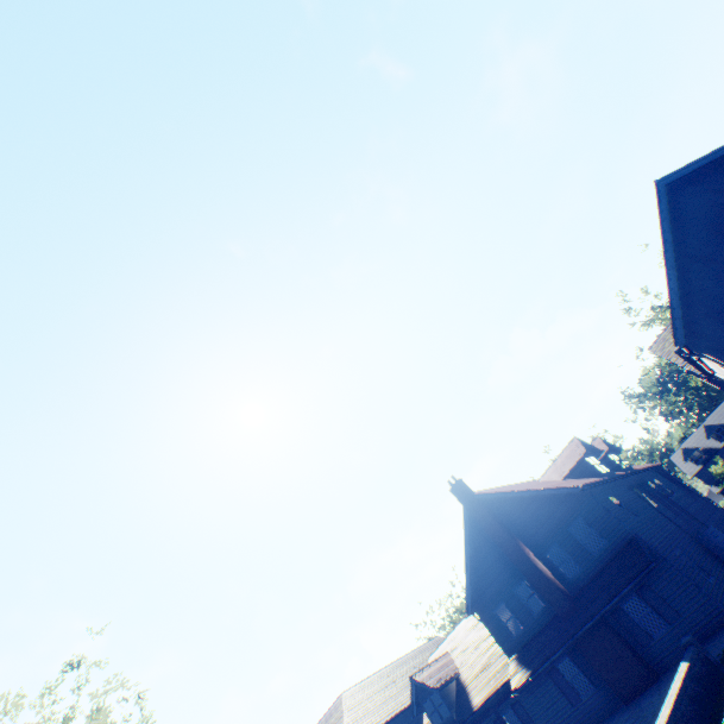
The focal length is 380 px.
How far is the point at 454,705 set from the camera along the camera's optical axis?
24.2 metres

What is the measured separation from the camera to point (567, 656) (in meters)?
19.5

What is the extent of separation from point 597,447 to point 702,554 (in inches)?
412

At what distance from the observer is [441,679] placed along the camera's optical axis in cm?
2495

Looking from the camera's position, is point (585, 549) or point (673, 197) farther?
point (585, 549)

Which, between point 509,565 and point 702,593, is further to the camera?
point 509,565

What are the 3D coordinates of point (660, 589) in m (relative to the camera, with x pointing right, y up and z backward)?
(13.37, -10.22, -17.21)

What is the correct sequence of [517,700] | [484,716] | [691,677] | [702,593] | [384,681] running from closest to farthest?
1. [691,677]
2. [702,593]
3. [484,716]
4. [517,700]
5. [384,681]

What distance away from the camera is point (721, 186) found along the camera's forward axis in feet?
48.3

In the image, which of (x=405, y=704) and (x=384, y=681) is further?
(x=384, y=681)

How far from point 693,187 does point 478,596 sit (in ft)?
77.0

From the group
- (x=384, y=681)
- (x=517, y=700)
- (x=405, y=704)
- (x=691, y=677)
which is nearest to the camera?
(x=691, y=677)

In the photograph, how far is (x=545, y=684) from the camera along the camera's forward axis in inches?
789

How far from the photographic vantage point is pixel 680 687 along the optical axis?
10522 mm

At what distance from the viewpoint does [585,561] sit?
63.7ft

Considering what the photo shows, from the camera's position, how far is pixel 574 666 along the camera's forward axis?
19393mm

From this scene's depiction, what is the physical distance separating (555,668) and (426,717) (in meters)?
12.5

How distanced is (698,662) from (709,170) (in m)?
17.4

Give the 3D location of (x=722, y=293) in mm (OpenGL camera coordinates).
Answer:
(13378, 2539, -14321)

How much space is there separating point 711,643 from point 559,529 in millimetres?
6604

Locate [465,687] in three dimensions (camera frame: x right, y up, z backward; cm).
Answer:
(655, -2077, -2422)

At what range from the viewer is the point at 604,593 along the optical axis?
17.9 m

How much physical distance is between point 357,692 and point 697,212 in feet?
151
